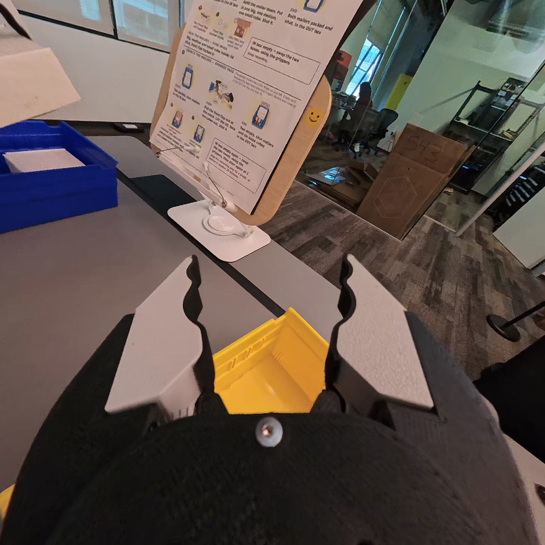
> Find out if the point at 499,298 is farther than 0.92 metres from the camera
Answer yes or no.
Yes
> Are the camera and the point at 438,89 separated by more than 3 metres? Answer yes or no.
Yes
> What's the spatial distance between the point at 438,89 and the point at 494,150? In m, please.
About 1.80 metres
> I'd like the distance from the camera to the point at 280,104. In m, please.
About 0.33 metres
